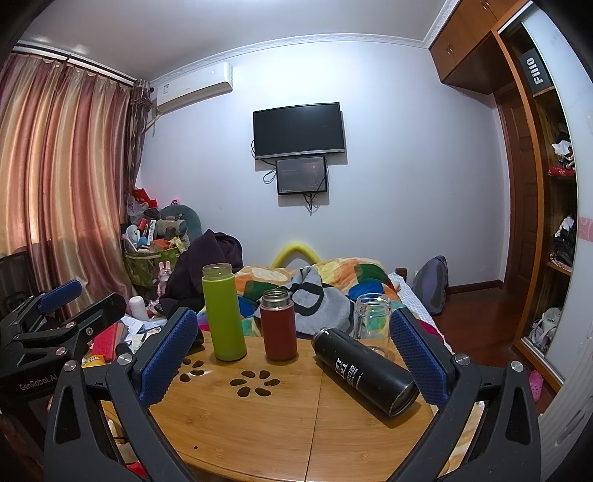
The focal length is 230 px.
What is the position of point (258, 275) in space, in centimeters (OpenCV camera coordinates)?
(-15.6, 13.9, 108.0)

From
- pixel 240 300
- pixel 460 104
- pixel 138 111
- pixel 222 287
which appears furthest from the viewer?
pixel 138 111

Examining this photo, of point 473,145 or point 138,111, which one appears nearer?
point 473,145

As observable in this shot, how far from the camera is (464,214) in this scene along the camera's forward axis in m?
1.643

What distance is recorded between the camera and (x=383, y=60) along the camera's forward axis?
1485 mm

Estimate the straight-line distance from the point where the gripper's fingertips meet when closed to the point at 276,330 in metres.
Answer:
0.279

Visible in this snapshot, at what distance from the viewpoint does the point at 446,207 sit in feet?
5.473

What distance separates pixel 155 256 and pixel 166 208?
1.886ft

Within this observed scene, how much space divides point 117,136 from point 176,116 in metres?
0.665

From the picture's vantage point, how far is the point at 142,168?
2056 millimetres

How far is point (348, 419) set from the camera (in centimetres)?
23.0

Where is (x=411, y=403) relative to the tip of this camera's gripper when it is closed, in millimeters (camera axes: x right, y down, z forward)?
(157, 171, 89)

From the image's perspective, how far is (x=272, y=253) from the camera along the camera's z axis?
200.3cm

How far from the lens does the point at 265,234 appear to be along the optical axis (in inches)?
78.01

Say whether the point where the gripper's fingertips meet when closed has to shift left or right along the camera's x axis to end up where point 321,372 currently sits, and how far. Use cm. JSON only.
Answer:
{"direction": "right", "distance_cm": 5.0}

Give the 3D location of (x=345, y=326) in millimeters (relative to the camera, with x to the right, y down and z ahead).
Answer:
(150, 224, 600)

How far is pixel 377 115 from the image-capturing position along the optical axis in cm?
162.1

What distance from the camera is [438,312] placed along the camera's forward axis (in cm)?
150.1

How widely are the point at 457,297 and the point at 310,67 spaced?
8.360 ft

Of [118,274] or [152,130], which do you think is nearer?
[118,274]

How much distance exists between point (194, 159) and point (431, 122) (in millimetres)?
2230

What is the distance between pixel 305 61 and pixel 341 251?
179.8 centimetres

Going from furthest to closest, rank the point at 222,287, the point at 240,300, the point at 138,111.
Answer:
the point at 138,111 → the point at 240,300 → the point at 222,287

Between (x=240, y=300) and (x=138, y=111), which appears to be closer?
(x=240, y=300)

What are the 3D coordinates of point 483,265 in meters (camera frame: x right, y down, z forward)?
(1.917, 0.195, 1.683)

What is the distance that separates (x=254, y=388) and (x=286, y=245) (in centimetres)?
167.6

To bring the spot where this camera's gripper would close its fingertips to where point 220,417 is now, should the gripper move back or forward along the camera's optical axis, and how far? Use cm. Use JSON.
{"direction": "forward", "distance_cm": 10.9}
